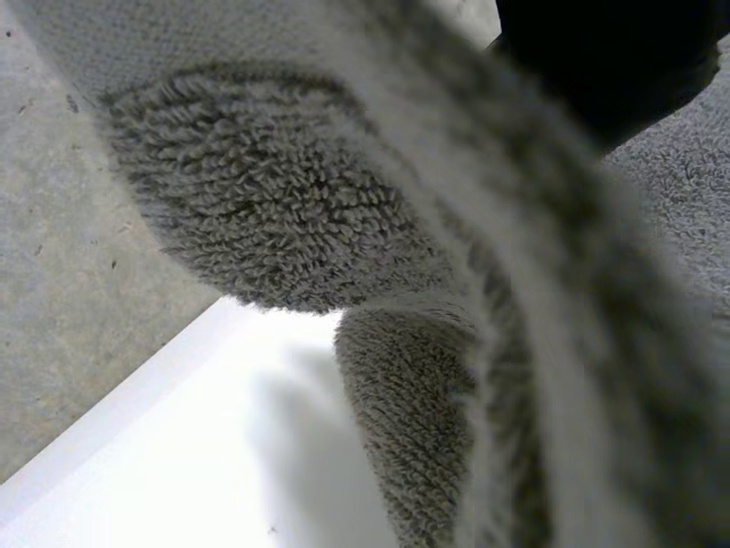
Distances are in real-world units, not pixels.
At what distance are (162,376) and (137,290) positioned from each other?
11.0 cm

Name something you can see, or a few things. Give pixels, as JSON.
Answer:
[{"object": "towel", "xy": [286, 206]}]

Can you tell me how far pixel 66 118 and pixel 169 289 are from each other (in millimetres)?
196

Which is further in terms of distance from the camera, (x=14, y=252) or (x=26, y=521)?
(x=14, y=252)

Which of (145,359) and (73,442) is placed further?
(145,359)

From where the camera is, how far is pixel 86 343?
0.455 meters

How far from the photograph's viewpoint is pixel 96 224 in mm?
455

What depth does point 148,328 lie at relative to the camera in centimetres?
48.5

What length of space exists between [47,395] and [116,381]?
61 mm

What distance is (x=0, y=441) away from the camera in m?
0.424

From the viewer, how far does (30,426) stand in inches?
17.10

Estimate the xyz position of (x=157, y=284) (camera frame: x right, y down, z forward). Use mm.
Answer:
(-228, 8, 488)

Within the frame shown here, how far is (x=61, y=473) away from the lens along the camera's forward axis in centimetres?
37.6

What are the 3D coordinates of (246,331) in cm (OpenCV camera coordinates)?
(-10.6, 4.8, 39.9)

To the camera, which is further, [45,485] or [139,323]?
[139,323]

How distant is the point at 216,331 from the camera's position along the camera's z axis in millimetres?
439

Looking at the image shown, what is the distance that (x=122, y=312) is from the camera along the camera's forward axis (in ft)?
1.547

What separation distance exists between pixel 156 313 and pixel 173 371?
0.100 meters
